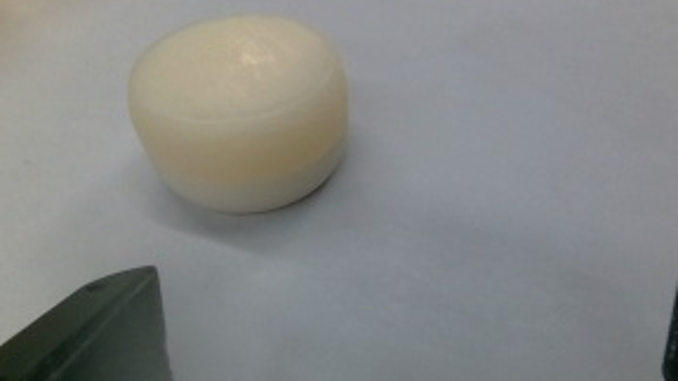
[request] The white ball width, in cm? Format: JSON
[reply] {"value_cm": 6.2}
